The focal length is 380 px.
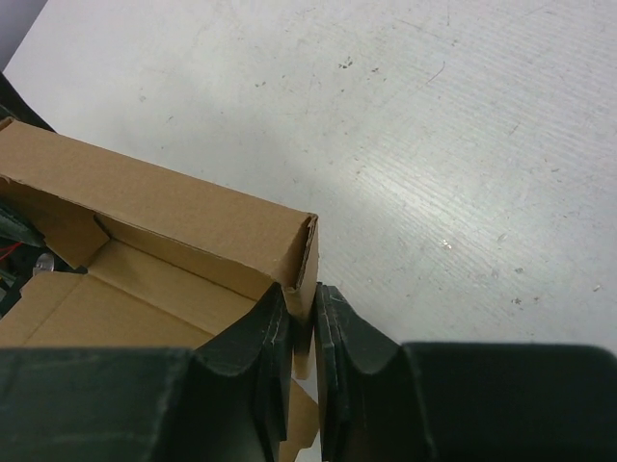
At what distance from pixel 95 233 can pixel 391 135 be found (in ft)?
0.655

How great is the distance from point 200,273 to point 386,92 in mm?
192

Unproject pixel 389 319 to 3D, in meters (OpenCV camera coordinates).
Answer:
(0.054, 0.058, 0.247)

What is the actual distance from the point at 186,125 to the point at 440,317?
0.910 ft

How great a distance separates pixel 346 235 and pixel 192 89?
0.716ft

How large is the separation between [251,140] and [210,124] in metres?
0.050

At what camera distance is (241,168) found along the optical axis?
1.053 feet

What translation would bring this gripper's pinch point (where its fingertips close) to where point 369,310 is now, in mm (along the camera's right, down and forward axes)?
(45, 35, 104)

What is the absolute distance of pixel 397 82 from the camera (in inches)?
11.01

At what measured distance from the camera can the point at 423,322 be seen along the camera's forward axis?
23.9cm

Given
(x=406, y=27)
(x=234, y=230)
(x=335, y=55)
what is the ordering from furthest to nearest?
(x=335, y=55), (x=406, y=27), (x=234, y=230)

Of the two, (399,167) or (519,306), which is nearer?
(519,306)

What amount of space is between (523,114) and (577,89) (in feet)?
0.106

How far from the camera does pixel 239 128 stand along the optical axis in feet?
1.085

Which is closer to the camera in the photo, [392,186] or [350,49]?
[392,186]

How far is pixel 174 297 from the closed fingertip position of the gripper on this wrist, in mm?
71

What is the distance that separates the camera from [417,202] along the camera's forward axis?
256 millimetres

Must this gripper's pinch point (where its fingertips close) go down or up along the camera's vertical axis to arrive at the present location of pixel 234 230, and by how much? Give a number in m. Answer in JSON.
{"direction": "up", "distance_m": 0.019}

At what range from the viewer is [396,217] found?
25.9 centimetres

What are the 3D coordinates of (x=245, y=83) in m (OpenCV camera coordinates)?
(-0.055, -0.131, 0.339)

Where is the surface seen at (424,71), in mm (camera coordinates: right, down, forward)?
(85, -114, 273)

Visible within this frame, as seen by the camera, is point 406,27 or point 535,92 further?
point 406,27

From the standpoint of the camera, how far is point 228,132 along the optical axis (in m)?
0.336

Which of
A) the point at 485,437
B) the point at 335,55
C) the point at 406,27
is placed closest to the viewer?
the point at 485,437

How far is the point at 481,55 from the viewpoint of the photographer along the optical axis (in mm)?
258

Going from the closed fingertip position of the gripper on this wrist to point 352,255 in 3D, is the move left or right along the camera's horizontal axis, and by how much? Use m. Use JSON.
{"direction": "right", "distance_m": 0.035}

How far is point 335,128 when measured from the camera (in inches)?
11.51
